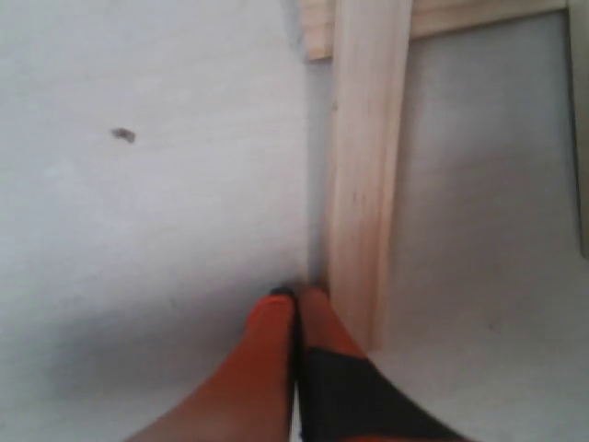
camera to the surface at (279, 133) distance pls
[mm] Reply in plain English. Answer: In camera coordinates, the surface at (279, 133) has a depth of 120 mm.
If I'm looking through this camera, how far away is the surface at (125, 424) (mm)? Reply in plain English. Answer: Relative to the camera, the surface at (125, 424) sits at a depth of 116 mm.
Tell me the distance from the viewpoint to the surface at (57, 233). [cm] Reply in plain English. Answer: The distance from the camera to the surface at (57, 233) is 10.5 cm.
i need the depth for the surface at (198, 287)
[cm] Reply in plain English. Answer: The distance between the lens and the surface at (198, 287) is 11.7 cm.
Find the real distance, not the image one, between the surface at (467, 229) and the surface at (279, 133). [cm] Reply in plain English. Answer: The distance separating the surface at (467, 229) and the surface at (279, 133) is roughly 6.9 cm.
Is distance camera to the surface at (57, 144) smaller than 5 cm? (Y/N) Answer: N
